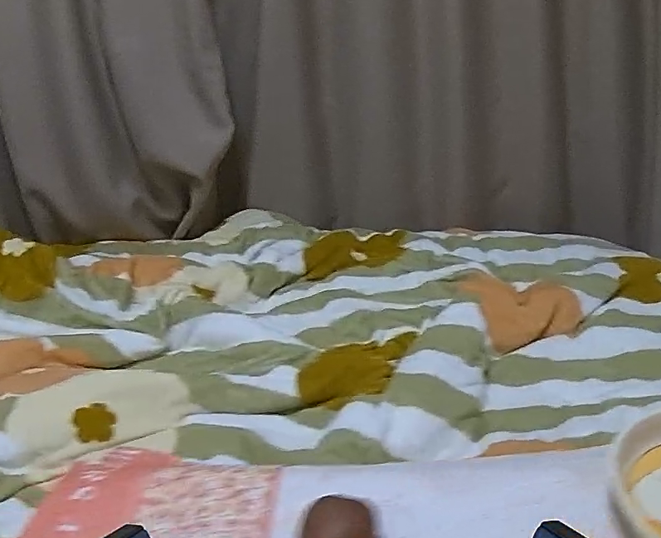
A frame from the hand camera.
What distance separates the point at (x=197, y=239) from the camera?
1.44 m
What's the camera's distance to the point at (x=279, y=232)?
1.42 m
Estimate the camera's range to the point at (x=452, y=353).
0.90 m
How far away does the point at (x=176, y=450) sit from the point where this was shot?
0.79 m
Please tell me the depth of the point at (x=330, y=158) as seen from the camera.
1.57 m
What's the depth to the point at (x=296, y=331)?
1.06 m
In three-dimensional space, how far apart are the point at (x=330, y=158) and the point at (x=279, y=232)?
0.28 m
